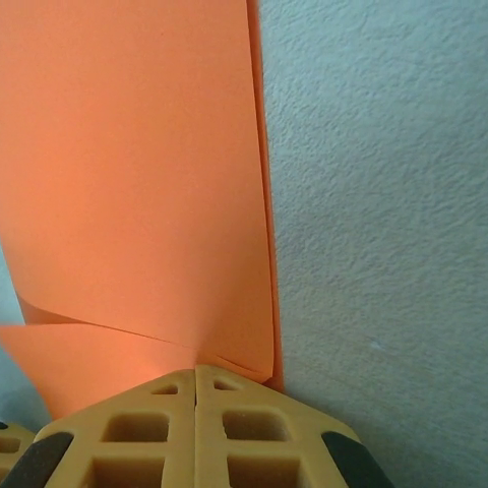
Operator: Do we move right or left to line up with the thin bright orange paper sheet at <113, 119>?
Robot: left
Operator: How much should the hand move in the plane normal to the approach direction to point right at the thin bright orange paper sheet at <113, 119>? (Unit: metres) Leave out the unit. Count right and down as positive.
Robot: [-0.018, -0.058]
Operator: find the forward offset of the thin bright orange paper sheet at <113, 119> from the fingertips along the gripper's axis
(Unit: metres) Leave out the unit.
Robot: 0.017
